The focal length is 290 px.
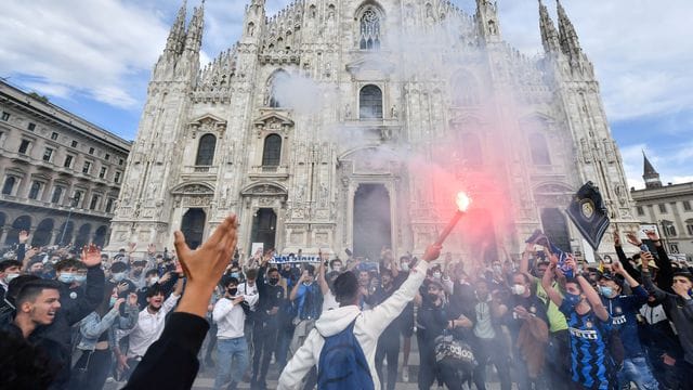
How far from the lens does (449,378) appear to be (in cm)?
378

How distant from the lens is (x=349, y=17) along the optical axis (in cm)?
2009

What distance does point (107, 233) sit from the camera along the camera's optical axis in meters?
30.5

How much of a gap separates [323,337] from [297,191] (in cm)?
1414

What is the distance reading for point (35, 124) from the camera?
80.7 ft

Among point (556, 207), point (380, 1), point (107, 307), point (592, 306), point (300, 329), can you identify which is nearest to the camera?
point (592, 306)

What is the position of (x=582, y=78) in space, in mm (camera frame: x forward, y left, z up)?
(17391, -14218, 7027)

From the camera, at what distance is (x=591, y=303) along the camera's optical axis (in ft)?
11.6

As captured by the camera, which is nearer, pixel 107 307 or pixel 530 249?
pixel 107 307

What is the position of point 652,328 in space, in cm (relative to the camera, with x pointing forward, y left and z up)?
(394, -418, -183)

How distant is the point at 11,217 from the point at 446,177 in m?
33.2

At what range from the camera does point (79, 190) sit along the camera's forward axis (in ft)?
92.4

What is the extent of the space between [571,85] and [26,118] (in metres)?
40.7

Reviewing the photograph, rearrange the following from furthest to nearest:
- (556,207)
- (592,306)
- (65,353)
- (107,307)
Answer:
(556,207)
(107,307)
(592,306)
(65,353)

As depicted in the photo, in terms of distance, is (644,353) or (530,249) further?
(530,249)

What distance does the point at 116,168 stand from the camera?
32.1 meters

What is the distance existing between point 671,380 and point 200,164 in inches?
813

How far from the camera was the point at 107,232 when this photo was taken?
30.7 metres

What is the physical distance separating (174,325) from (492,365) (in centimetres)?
675

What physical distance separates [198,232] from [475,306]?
1675cm

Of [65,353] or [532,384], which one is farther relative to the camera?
[532,384]

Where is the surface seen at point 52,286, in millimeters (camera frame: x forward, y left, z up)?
(2354, 2402, -748)

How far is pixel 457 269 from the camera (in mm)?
6102
